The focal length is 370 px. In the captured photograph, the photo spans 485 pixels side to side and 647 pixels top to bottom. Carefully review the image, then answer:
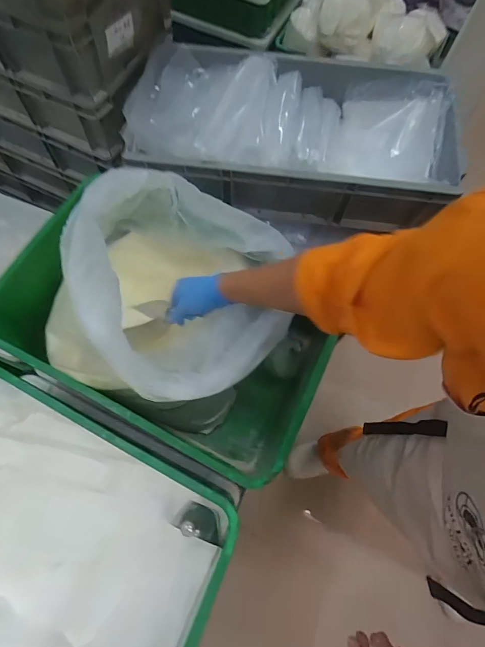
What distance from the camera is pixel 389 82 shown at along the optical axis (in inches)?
30.53

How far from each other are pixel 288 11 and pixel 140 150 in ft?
3.418

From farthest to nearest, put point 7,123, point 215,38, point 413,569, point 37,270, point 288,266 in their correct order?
point 215,38
point 413,569
point 7,123
point 37,270
point 288,266

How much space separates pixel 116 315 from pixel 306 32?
136.9 centimetres

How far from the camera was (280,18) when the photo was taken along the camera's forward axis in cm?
130.3

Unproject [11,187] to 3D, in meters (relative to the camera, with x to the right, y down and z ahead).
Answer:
(-0.834, -0.491, 1.299)

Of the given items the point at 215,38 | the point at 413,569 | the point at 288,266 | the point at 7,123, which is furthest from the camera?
the point at 215,38

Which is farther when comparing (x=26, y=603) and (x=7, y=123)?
(x=7, y=123)

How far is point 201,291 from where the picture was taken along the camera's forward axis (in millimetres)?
650

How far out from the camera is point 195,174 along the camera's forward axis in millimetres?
712

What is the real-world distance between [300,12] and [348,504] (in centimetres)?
166.8

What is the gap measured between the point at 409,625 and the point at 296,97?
4.455 feet

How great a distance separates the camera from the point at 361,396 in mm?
1130

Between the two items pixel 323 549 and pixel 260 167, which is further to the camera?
pixel 323 549

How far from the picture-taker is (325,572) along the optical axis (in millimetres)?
1118

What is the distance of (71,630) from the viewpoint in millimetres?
657

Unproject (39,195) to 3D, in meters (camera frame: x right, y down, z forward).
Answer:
(-0.711, -0.448, 1.263)

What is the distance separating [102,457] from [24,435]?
16.8 cm

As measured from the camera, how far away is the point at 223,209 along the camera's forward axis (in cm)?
63.7

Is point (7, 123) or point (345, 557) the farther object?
point (345, 557)

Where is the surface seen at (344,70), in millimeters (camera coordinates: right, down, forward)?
(211, -526, 766)

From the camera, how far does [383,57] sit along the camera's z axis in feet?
4.104

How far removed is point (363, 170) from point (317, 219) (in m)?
0.199
